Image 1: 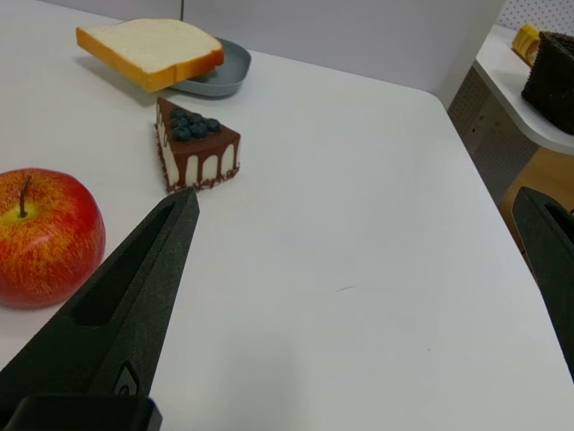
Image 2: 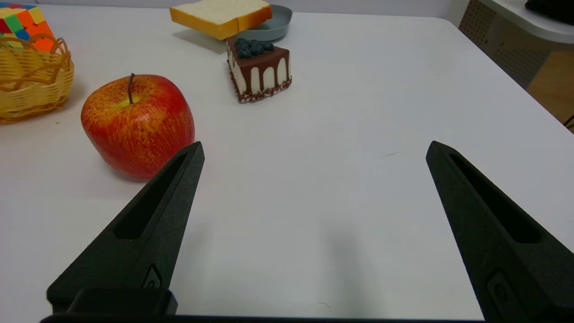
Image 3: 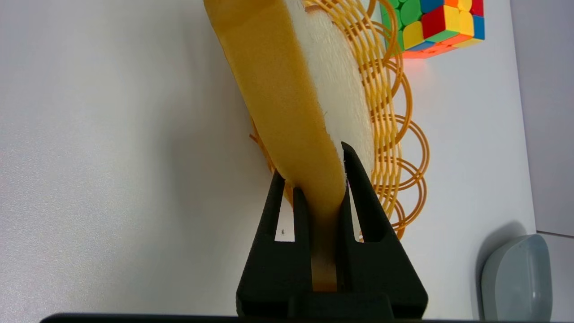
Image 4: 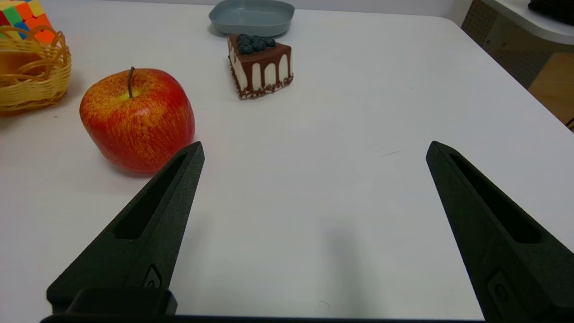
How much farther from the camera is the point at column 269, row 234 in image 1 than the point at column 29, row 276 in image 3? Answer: 225 millimetres
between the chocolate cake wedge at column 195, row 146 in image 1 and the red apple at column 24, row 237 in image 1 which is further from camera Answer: the chocolate cake wedge
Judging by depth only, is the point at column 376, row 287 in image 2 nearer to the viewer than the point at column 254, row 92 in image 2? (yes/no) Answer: yes
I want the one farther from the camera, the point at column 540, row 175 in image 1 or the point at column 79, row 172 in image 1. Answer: the point at column 540, row 175 in image 1
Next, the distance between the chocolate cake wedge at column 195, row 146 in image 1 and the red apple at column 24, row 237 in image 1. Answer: about 153 millimetres
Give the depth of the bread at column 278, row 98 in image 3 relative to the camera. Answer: about 85 millimetres
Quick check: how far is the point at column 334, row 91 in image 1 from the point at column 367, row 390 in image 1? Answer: about 420 millimetres
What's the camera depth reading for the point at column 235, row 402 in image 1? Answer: about 254 millimetres
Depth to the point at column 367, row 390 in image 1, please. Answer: about 276 millimetres
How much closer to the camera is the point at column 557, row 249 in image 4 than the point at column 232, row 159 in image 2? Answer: 196 millimetres
